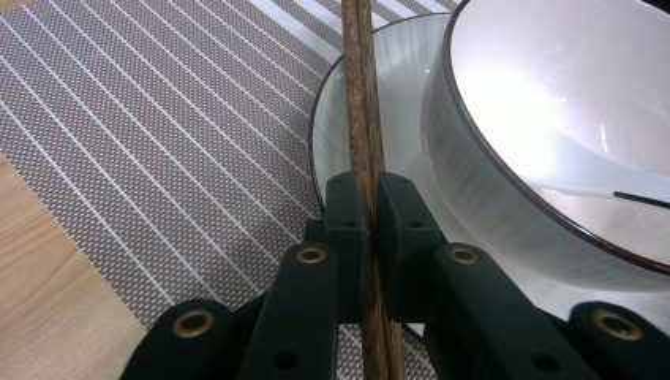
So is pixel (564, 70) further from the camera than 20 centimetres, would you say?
No
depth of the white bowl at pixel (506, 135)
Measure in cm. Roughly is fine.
14
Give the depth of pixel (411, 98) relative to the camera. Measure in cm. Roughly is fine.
17
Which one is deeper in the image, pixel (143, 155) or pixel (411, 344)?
pixel (143, 155)
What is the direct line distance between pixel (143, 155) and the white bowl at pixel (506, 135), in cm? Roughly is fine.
16
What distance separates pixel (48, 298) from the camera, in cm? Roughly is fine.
12
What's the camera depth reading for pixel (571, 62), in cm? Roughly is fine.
14
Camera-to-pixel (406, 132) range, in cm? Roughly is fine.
17
